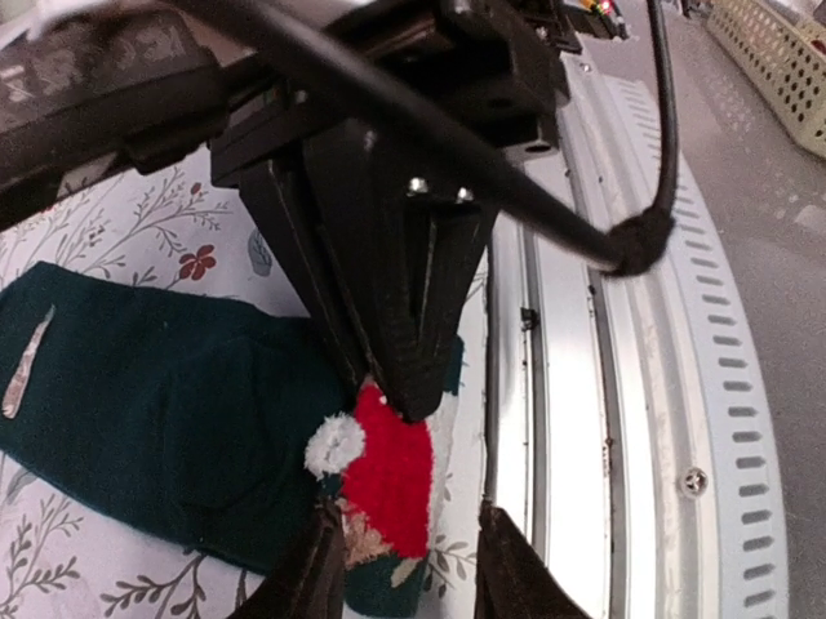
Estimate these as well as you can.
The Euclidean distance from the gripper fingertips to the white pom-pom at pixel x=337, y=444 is 28 mm.
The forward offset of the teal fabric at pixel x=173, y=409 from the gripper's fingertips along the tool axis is 35 mm.
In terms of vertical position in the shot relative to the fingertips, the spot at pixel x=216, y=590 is further down.
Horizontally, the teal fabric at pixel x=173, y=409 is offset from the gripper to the left.
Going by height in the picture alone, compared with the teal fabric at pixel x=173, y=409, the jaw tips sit lower.
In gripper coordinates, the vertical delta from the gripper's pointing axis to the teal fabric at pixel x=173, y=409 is 3 mm up.
